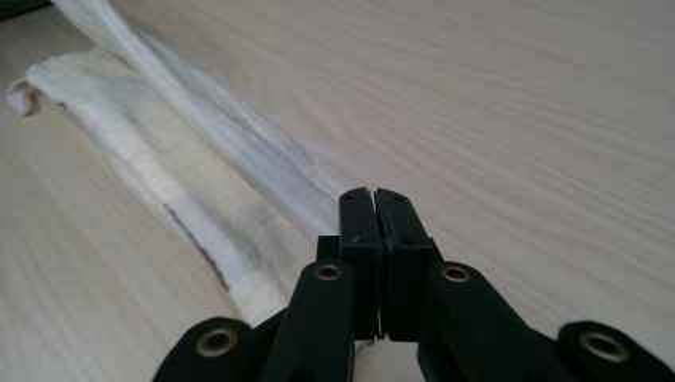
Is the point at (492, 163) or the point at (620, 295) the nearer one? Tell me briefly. The point at (620, 295) is closer.
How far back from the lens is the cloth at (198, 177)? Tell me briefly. Approximately 7.7in.
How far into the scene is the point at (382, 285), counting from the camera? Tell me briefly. Around 3.1in.
